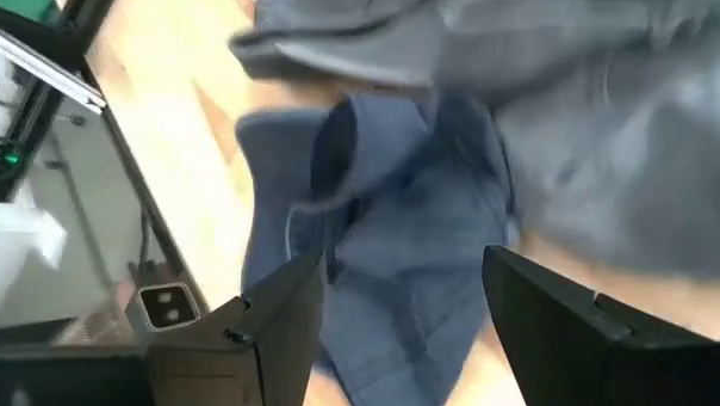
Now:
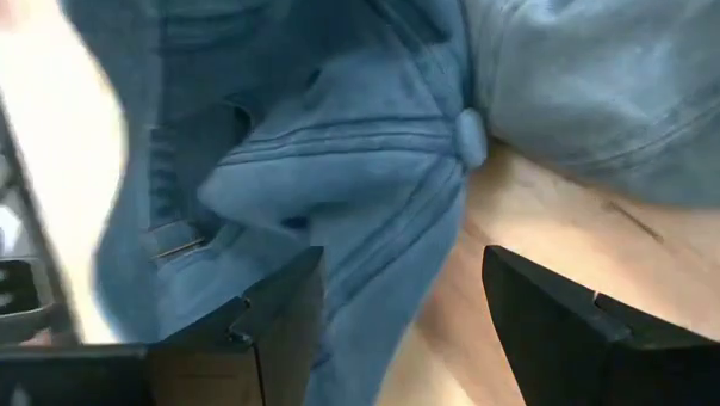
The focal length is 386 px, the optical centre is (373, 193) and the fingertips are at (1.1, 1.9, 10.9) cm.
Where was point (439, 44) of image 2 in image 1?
[493, 181]
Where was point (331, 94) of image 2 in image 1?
[427, 200]
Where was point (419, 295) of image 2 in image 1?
[482, 322]
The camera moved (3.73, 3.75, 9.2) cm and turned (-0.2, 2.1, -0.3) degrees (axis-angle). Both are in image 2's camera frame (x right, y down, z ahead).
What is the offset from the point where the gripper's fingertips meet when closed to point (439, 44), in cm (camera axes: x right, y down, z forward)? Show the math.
Same point in image 1: (493, 181)
Lens distortion: small
With the camera's turn undone = (493, 181) rotated by (0.2, -2.1, 0.3) degrees = (478, 180)
Parallax in y = 180 - 44 = 136 px
Pixels from centre = 180 - 193 = -13 px
Depth = (focal length × move down - pixels from centre × move ahead) / parallax = (386 × 3.75 - (-13) × 9.2) / 136 = (1447.5 - (-119.6)) / 136 = 1567.1 / 136 = 11.5 cm
Right of the camera = (x - centre x) × depth / focal length = (439 - 373) × 11.5 / 386 = 2.0 cm
Down from the camera = (y - centre y) × depth / focal length = (44 - 193) × 11.5 / 386 = -4.4 cm
From the fingertips = (right, down, depth) - fingertips = (2.0, -4.4, 11.5) - (1.1, 1.9, 10.9) = (0.9, -6.3, 0.6) cm
Between the fingers? no
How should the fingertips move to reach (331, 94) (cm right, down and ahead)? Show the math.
Same point in image 1: (427, 200)
Lens distortion: small
With the camera's turn undone = (427, 200) rotated by (0.2, -2.1, 0.3) degrees = (413, 199)
Parallax in y = 199 - 94 = 105 px
Pixels from centre = 199 - 193 = 6 px
Depth = (focal length × move down - pixels from centre × move ahead) / parallax = (386 × 3.75 - 6 × 9.2) / 105 = (1447.5 - 55.2) / 105 = 1392.3 / 105 = 13.3 cm
Right of the camera = (x - centre x) × depth / focal length = (331 - 373) × 13.3 / 386 = -1.4 cm
Down from the camera = (y - centre y) × depth / focal length = (94 - 193) × 13.3 / 386 = -3.4 cm
From the fingertips = (right, down, depth) - fingertips = (-1.4, -3.4, 13.3) - (1.1, 1.9, 10.9) = (-2.5, -5.3, 2.4) cm
Between the fingers? no
